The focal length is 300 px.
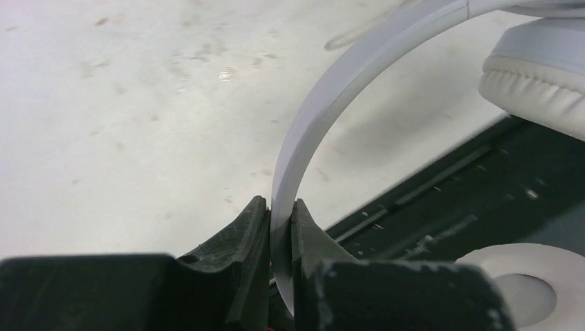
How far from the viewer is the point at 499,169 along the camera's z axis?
1.185 ft

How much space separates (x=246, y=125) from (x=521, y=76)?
0.281m

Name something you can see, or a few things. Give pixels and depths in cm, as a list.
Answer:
- dark rail (448, 207): 37.8 cm
- padded cup (538, 83): 9.6 cm
- headband (310, 117): 10.4 cm

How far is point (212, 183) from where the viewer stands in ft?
1.223

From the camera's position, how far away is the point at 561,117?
0.305ft

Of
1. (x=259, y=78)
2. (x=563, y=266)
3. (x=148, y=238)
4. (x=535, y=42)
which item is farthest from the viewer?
(x=148, y=238)

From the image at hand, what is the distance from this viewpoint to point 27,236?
40.0 centimetres

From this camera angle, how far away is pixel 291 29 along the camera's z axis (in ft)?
1.031

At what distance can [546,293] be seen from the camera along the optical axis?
0.545 ft

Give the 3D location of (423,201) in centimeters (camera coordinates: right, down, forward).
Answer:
(16.9, 4.0, 37.7)

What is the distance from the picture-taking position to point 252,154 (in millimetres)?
360

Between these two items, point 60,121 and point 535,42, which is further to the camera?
point 60,121

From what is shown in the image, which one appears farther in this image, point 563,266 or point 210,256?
point 563,266

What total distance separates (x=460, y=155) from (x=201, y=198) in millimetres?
323

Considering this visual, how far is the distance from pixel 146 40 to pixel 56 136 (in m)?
0.165

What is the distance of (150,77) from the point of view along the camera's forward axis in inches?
13.04

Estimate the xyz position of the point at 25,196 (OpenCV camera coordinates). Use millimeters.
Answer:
(-342, 36, 380)

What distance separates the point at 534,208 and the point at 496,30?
0.742 feet
